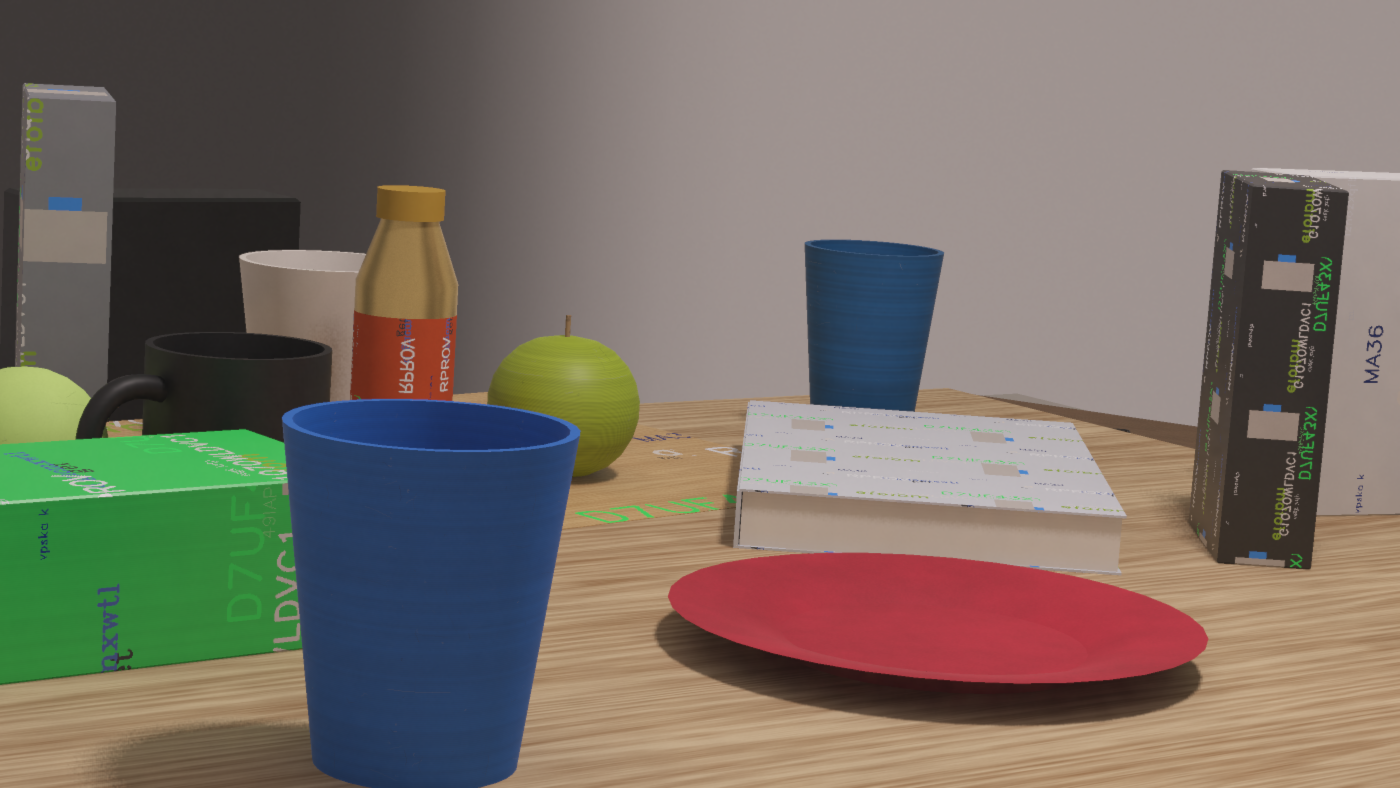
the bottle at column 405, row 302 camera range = 122 cm
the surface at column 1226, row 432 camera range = 121 cm
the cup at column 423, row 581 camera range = 80 cm
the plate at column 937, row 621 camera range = 106 cm
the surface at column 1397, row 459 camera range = 135 cm
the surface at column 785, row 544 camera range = 118 cm
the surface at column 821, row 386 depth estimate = 144 cm
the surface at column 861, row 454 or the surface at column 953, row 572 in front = The surface at column 953, row 572
